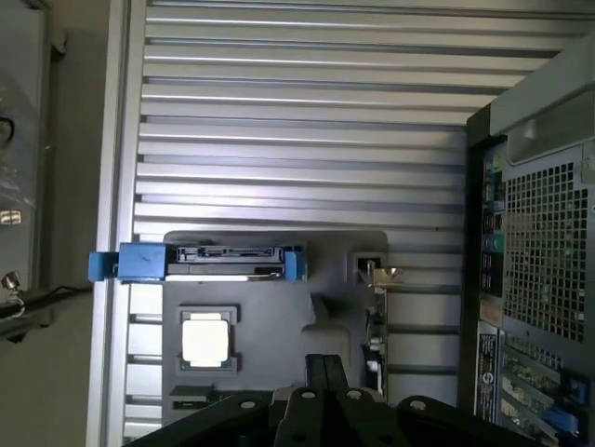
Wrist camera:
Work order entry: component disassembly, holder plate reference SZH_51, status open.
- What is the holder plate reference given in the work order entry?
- The holder plate reference is SZH_51.
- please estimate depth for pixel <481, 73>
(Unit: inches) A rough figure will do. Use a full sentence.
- Measured from the camera, pixel <481, 73> is 14 inches away.
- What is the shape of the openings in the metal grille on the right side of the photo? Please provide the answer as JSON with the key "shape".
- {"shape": "square"}
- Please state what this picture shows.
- The picture shows a dark grey holder plate carrying electronic components on a slotted metal work surface, with a computer case at the right and a black gripper at the bottom.
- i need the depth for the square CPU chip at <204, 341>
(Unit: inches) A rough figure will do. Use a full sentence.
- The square CPU chip at <204, 341> is at a depth of 13 inches.
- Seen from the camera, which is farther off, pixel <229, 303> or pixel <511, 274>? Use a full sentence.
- Of pixel <229, 303> and pixel <511, 274>, the one farther from the camera is pixel <229, 303>.
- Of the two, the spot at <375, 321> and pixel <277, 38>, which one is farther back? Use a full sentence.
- Seen from the camera, of the spot at <375, 321> and pixel <277, 38> the further one is pixel <277, 38>.
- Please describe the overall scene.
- A silver work surface with parallel grooves fills most of the view, and a dark plate holding several components rests on it. A computer case with a metal grille stands along the right side. A black gripper reaches in from the bottom edge.
